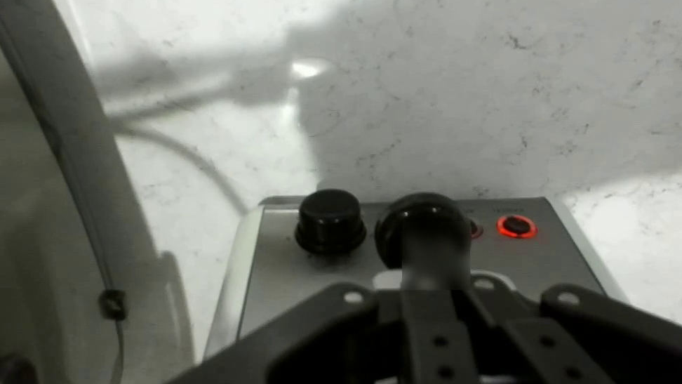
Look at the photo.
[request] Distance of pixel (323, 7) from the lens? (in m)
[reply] 0.212
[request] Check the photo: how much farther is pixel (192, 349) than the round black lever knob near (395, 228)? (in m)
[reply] 0.158
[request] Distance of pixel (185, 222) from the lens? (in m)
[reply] 0.272
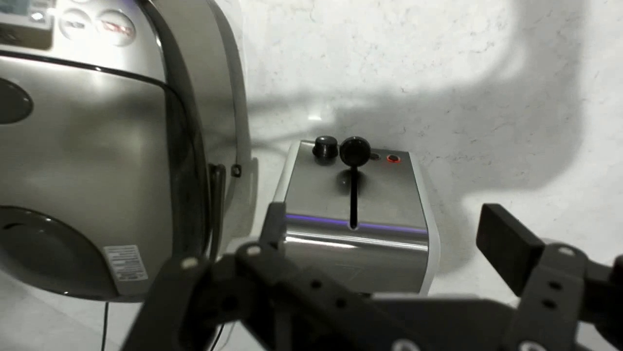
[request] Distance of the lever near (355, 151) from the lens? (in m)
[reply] 0.360
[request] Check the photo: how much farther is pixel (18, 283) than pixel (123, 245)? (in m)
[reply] 0.386
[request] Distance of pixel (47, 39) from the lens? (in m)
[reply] 0.230
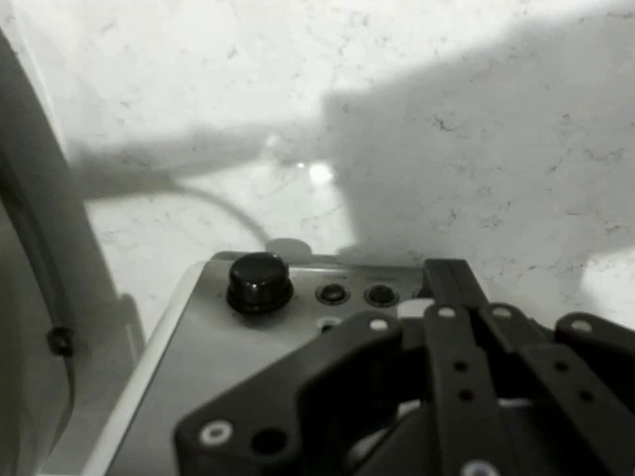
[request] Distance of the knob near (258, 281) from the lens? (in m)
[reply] 0.209
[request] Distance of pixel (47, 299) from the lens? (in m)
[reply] 0.248
